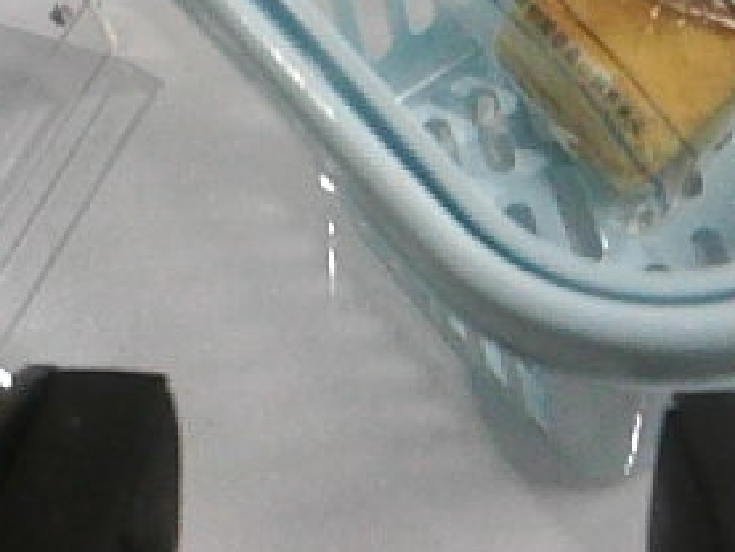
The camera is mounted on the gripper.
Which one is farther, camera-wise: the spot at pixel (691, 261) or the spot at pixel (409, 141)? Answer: the spot at pixel (691, 261)
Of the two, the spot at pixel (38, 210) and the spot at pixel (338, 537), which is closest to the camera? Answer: the spot at pixel (338, 537)
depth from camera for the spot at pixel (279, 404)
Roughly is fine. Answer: 17 inches
